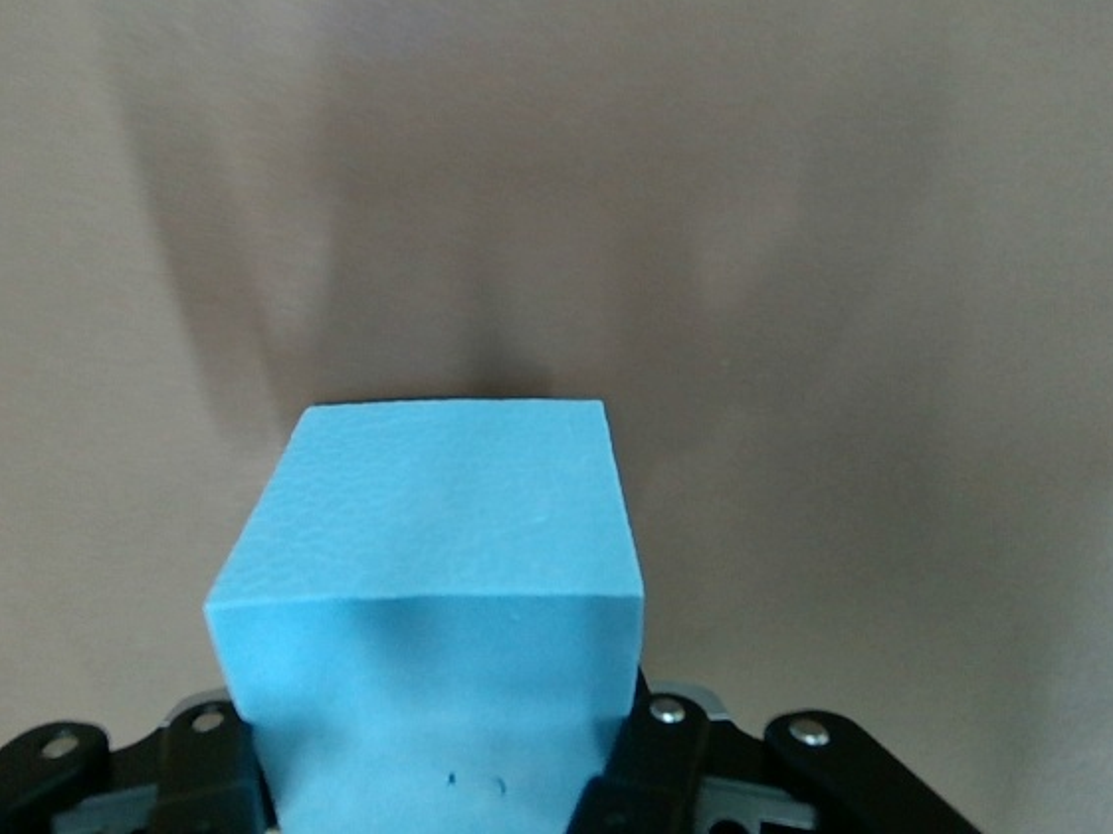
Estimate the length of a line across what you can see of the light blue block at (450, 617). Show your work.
Actual size ≈ 5.6 cm
Endpoints: (206, 617), (642, 617)
Apparent size = 642 - 206 = 436 px
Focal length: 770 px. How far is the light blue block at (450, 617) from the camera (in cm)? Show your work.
Distance from the camera = focal length × actual size / apparent size = 770 × 5.6 / 436 = 9.9 cm
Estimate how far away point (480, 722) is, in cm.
10.6
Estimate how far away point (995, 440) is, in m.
0.171
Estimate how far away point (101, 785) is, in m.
0.106
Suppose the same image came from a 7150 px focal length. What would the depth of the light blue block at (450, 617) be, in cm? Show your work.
Distance from the camera = focal length × actual size / apparent size = 7150 × 5.6 / 436 = 91.8 cm
